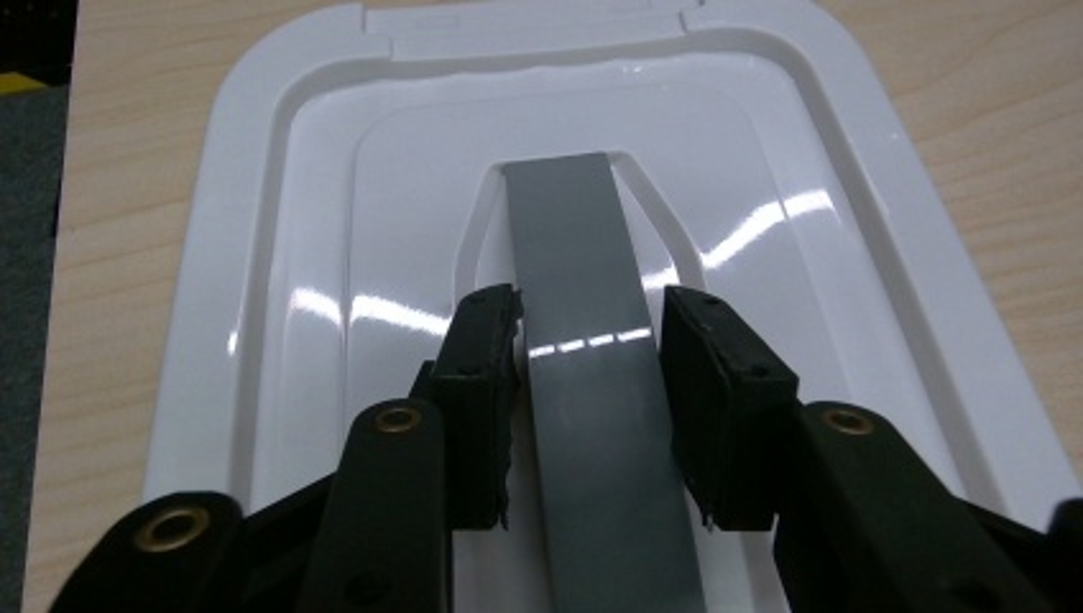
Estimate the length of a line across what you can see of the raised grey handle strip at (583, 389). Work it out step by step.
Real span: about 2.2 cm
Edges: (531, 395), (661, 381)
Apparent span = sqrt((661 - 531)^2 + (395 - 381)^2) = 131 px
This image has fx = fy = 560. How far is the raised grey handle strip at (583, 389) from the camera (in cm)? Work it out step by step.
Depth = focal length * real span / apparent span = 560 * 2.2 / 131 = 9.4 cm
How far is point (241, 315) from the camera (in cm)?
12.1
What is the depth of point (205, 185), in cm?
13.5
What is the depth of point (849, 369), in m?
0.12
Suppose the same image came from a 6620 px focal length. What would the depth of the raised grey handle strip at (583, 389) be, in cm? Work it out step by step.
Depth = focal length * real span / apparent span = 6620 * 2.2 / 131 = 111.2 cm
